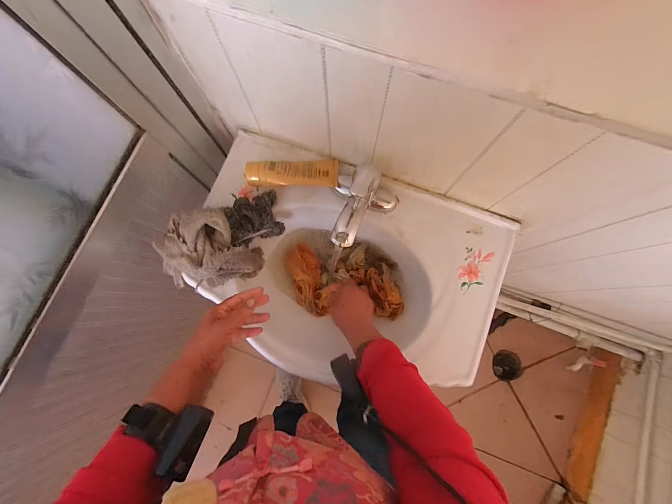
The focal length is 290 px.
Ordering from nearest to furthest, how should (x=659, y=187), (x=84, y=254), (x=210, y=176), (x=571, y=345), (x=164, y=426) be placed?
(x=164, y=426) < (x=659, y=187) < (x=84, y=254) < (x=210, y=176) < (x=571, y=345)

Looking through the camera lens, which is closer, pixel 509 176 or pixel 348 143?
pixel 509 176

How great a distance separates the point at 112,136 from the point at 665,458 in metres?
1.564

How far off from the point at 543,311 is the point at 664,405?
0.431 metres

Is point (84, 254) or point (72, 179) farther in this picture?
point (84, 254)

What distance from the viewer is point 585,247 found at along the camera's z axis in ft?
2.015

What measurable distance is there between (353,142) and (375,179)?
79mm

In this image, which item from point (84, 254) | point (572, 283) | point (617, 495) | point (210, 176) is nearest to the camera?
point (84, 254)

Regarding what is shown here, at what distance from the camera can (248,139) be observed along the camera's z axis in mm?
627

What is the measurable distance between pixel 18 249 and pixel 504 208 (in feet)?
2.417

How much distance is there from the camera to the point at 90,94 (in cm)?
38.4

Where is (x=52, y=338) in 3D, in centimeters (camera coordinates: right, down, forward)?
(-43.5, 13.2, 45.1)

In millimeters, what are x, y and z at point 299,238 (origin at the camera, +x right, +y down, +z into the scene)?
(-84, -30, 679)

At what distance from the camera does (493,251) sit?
1.853ft

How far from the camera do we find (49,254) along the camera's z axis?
409mm

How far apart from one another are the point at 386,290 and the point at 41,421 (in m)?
0.642

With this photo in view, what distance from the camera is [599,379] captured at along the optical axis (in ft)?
3.769

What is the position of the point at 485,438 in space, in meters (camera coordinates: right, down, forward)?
(0.633, 0.791, 1.246)

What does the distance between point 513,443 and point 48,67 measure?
1.702 meters

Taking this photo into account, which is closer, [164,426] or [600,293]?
[164,426]

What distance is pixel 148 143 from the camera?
490 mm

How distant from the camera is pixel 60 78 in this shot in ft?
1.136

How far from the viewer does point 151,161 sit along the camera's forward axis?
51.0cm
